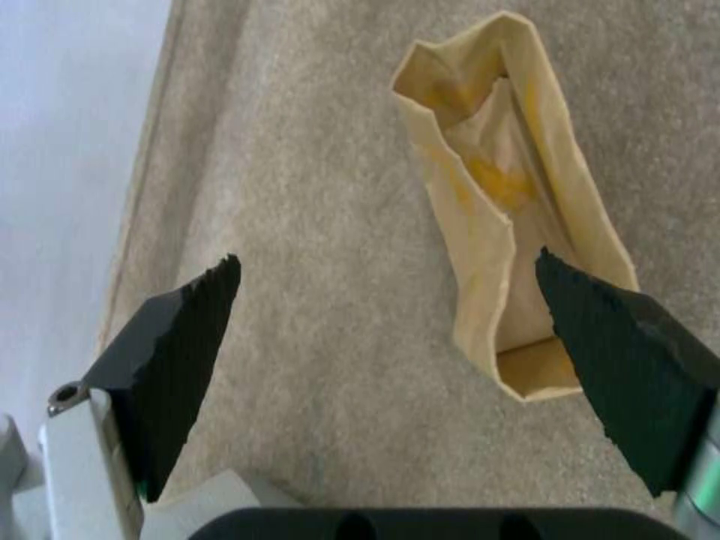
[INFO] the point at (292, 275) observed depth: 383 millimeters
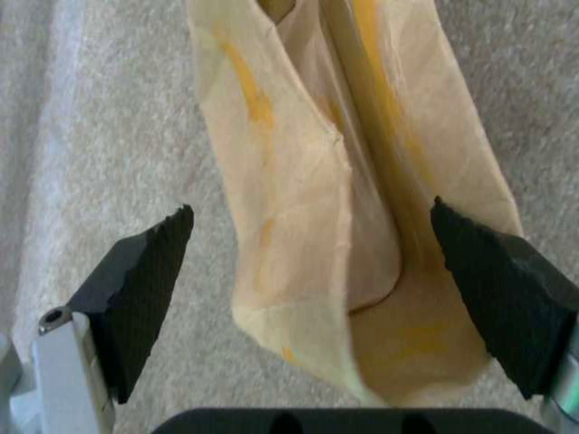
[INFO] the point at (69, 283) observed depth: 331 millimeters
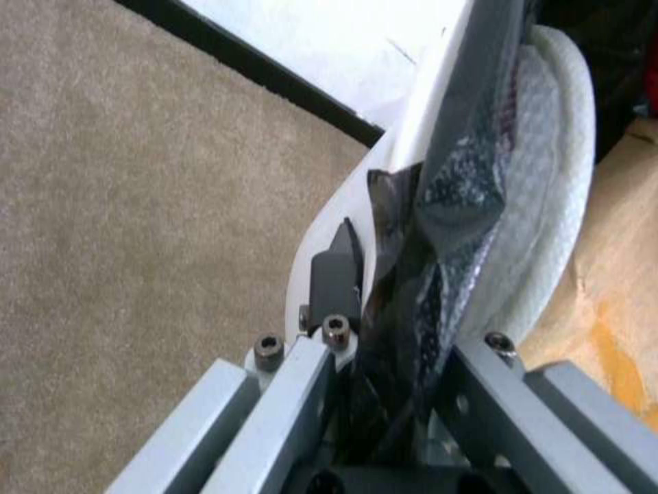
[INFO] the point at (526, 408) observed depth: 71 millimeters
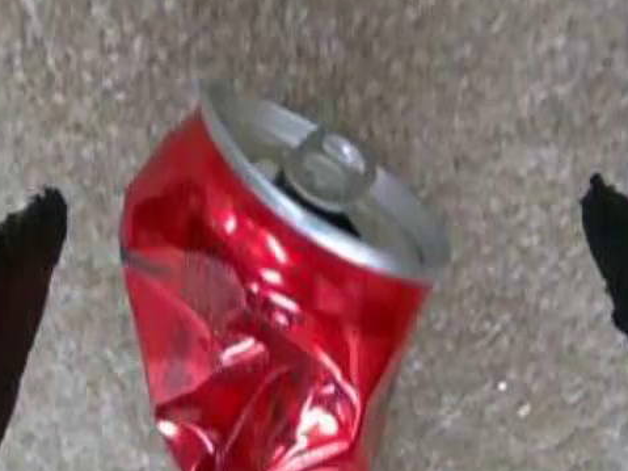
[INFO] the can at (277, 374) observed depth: 115 millimeters
